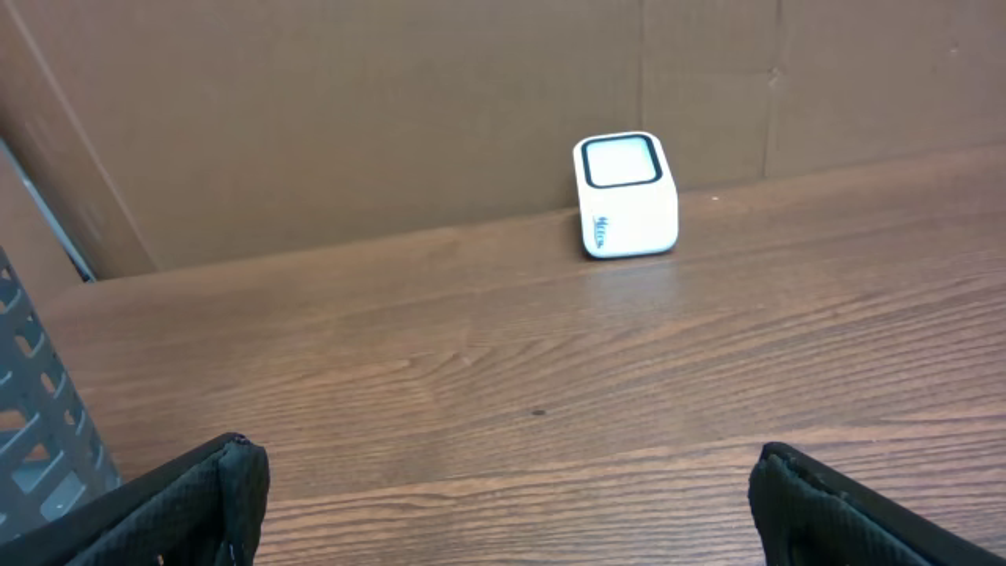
The estimated width of the scanner at (624, 192) is nine centimetres.
